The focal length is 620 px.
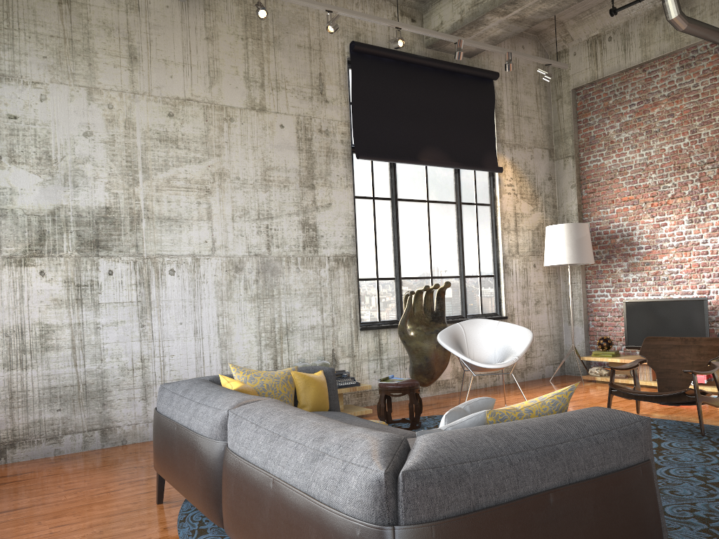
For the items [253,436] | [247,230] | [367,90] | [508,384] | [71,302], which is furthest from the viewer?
[508,384]

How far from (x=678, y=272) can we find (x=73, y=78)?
7.54m

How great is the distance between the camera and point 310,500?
6.85 feet

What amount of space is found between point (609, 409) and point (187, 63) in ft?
18.9

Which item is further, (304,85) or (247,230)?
(304,85)

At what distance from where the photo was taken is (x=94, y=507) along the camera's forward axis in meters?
4.20

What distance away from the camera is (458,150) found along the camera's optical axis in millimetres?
8605

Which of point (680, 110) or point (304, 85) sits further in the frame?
point (680, 110)

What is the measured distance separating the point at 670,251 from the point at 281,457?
749 cm

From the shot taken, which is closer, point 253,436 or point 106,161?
point 253,436

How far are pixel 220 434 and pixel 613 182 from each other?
7700mm

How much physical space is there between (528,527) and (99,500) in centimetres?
343

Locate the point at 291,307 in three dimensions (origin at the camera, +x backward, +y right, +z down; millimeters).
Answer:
(-7162, -780, 201)

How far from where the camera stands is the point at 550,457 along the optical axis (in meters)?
2.12

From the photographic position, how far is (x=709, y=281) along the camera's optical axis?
7.87m

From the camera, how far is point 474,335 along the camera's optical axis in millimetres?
7095

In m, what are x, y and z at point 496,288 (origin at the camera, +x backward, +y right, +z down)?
(-9.06, 1.99, -0.01)

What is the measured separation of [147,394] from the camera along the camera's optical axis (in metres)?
6.25

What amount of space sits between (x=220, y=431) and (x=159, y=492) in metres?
1.50

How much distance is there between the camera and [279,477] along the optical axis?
2346 millimetres

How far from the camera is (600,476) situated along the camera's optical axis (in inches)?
85.9

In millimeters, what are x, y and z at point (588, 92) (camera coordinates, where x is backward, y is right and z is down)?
(-9299, 3425, -2939)

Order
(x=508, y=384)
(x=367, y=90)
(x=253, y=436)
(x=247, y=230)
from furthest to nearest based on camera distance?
(x=508, y=384) > (x=367, y=90) > (x=247, y=230) > (x=253, y=436)
